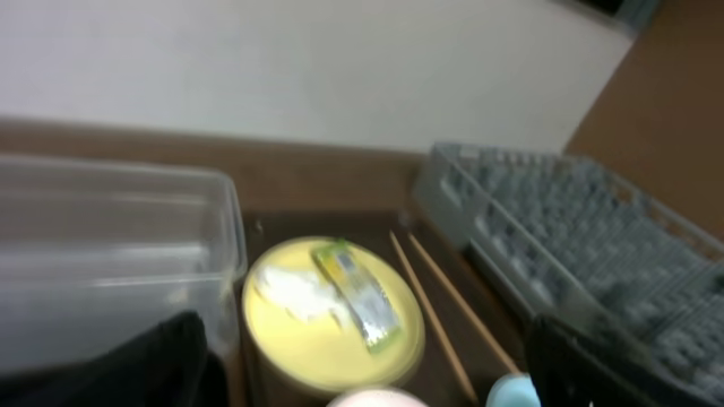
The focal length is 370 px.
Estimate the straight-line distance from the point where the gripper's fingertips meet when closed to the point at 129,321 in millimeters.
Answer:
242

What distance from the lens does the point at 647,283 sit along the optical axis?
593 mm

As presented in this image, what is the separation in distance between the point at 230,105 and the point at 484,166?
465mm

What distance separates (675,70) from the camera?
2.651 feet

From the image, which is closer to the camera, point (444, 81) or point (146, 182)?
point (146, 182)

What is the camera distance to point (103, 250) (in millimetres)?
353

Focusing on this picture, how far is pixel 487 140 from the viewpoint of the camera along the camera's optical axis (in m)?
0.885

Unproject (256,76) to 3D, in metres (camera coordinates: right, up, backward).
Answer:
(-0.171, 0.201, -0.576)

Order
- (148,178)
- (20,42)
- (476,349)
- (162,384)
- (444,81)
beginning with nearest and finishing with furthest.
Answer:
(162,384) → (148,178) → (476,349) → (20,42) → (444,81)

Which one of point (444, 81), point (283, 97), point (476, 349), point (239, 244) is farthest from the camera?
point (444, 81)

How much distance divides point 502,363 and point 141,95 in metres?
0.590

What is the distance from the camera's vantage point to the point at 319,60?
603 mm

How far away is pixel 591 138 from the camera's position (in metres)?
0.963

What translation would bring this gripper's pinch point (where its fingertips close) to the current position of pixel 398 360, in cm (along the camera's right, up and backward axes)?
(3.4, -11.9, -26.3)

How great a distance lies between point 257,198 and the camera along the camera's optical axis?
515mm

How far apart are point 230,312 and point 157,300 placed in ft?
0.305

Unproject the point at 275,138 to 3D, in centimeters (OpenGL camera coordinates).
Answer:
(-15.8, 11.6, -65.1)

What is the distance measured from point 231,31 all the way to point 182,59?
0.262 ft

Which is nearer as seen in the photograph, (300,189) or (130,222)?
(130,222)

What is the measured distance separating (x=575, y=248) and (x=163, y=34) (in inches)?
27.79

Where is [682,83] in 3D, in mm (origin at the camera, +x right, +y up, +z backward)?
(696, 265, -795)

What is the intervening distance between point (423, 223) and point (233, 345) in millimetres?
338

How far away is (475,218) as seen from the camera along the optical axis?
52.2cm

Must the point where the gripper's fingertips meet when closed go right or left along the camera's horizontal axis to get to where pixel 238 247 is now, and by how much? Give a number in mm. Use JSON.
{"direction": "left", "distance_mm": 99}

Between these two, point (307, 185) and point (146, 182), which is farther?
point (307, 185)

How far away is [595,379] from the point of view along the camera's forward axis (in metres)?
0.071

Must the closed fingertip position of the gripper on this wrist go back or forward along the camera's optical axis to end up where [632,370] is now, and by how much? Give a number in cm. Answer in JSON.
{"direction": "back", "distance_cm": 3.2}
